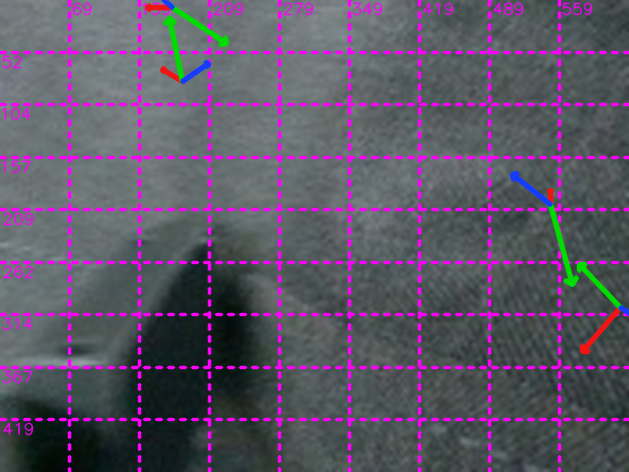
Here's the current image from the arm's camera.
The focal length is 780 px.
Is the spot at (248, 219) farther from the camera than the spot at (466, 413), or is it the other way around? The spot at (248, 219)
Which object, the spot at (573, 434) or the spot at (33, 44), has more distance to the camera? The spot at (33, 44)
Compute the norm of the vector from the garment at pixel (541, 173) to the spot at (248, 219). About 34 millimetres
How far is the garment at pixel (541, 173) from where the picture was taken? About 83 millimetres
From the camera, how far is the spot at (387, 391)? About 77 millimetres
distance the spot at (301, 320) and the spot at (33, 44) About 55 millimetres
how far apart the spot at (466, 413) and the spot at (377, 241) About 21 millimetres
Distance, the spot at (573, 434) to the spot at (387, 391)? About 18 millimetres
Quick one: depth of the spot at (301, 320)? About 85 millimetres
